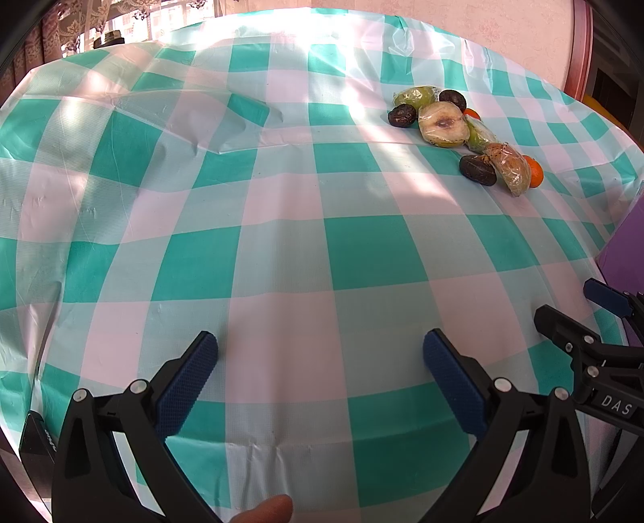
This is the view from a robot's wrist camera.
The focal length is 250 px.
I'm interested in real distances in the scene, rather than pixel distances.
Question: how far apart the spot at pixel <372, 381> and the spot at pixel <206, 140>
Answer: Approximately 25.2 cm.

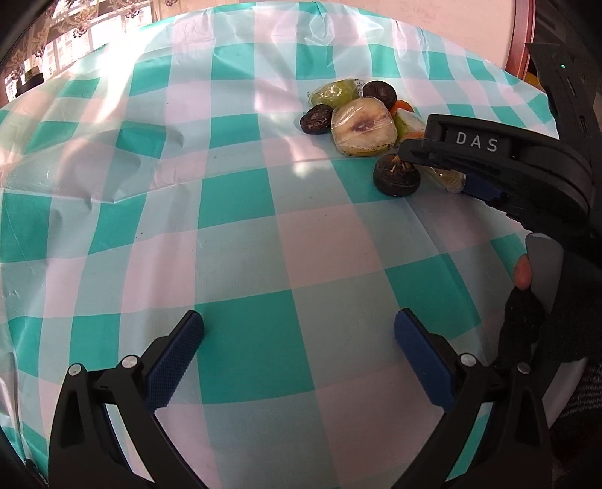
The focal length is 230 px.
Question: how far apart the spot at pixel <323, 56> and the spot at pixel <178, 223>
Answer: Approximately 28.1 cm.

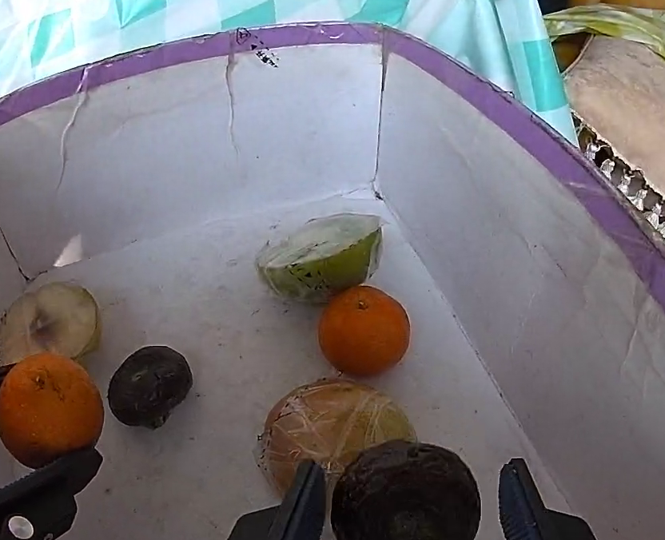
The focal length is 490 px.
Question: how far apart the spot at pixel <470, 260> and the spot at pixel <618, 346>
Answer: Approximately 9.5 cm.

